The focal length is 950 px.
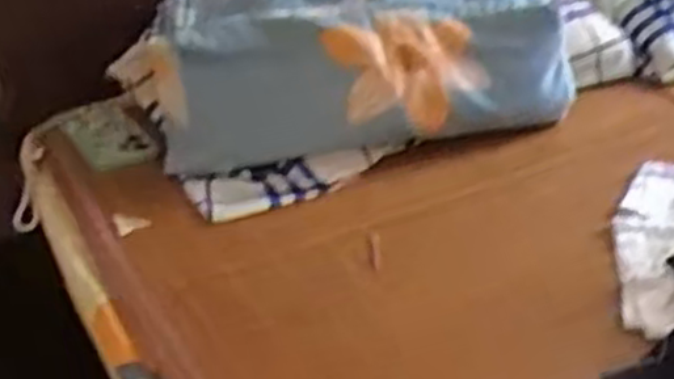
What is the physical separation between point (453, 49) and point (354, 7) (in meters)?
0.129

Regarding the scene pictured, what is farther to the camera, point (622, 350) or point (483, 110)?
point (483, 110)

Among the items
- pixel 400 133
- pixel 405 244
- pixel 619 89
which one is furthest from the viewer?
pixel 619 89

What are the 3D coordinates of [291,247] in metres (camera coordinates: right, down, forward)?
(-0.045, 0.058, 0.963)

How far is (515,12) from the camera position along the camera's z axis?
110.6cm

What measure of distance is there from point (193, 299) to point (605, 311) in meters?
0.389

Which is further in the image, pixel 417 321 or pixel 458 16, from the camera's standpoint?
pixel 458 16

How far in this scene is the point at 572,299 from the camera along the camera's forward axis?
85.7 cm

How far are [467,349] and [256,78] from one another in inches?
16.47

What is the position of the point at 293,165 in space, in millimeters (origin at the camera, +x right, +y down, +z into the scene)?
(-47, -26, 1043)

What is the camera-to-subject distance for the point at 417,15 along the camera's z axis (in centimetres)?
110.1

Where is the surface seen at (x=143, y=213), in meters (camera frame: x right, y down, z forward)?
(-0.201, 0.024, 1.014)

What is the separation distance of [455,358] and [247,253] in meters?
0.262

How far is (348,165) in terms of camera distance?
1.073 m

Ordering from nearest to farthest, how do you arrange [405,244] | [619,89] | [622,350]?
[622,350], [405,244], [619,89]

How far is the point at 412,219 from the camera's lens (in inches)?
39.27

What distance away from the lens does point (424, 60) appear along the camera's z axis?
107.5cm

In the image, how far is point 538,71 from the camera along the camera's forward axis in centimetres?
108.9

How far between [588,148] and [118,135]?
1.818 ft

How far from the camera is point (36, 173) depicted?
3.503 ft

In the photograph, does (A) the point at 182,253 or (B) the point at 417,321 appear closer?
(B) the point at 417,321

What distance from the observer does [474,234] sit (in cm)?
95.8

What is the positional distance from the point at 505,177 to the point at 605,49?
0.956ft
